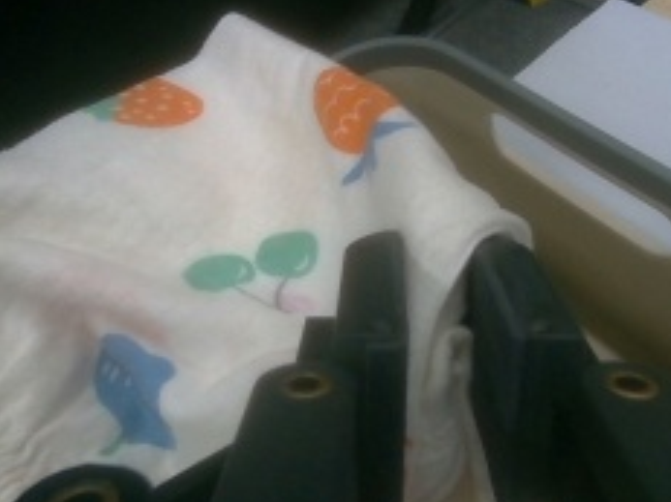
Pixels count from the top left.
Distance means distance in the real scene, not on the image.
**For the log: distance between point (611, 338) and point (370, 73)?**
13.9 cm

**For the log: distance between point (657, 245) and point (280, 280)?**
13.9 cm

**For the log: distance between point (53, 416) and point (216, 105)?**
8.7 cm

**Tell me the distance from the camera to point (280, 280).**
12.4 cm

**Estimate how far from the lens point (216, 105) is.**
16.7 cm

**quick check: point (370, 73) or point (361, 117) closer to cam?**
point (361, 117)

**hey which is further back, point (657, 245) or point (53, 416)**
point (657, 245)

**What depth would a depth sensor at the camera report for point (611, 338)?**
23.6 cm

